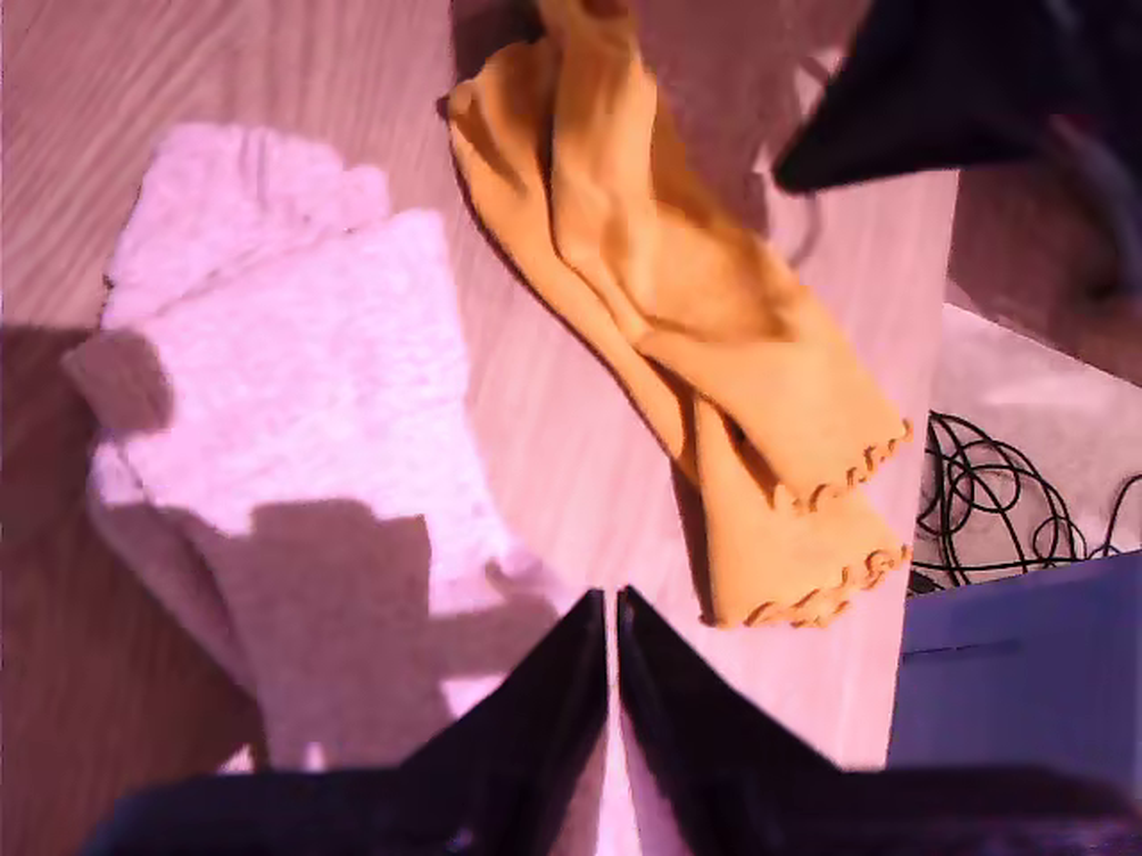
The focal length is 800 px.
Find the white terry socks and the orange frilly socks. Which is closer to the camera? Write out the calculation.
White terry socks: at (306, 357), depth ≈ 21.4 cm
Orange frilly socks: at (714, 357), depth ≈ 26.6 cm
Comparison: 21.4 < 26.6
Answer: white terry socks
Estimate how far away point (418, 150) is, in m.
0.278
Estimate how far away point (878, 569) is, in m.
0.295
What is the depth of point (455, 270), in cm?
27.3
